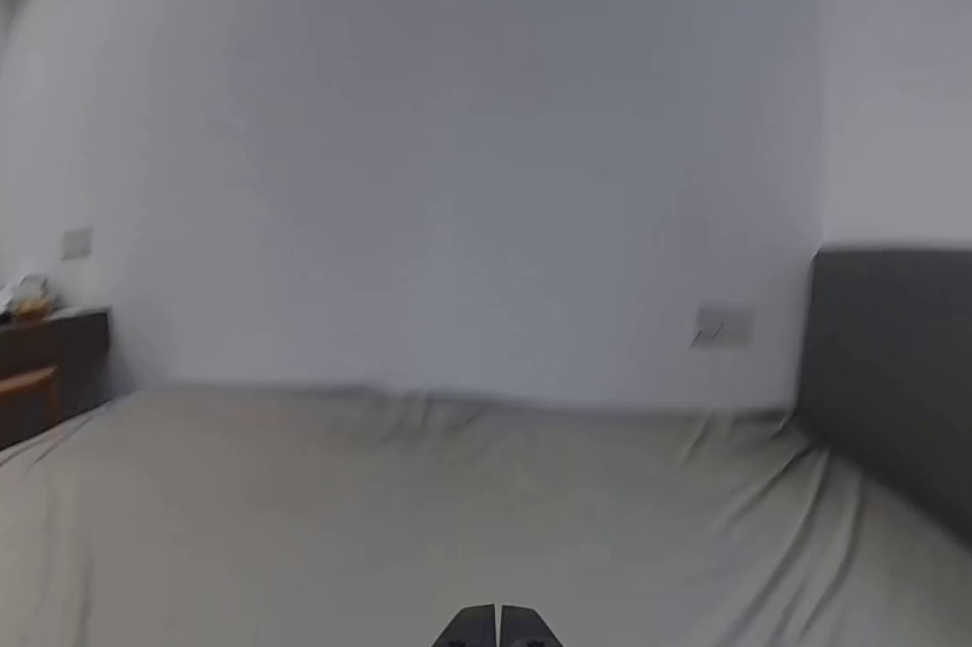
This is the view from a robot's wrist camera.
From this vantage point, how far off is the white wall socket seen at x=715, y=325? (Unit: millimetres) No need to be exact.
Around 1350 millimeters
